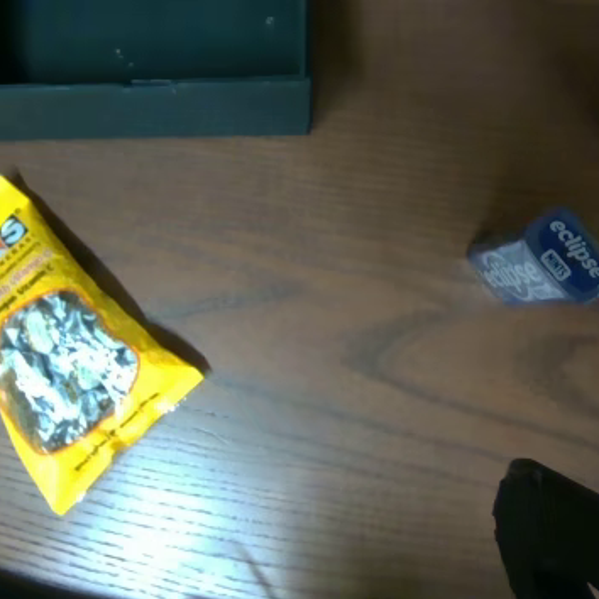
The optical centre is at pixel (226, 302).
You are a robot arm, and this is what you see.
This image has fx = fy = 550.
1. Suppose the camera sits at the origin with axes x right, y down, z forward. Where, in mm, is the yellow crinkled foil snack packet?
(-123, 7, 298)
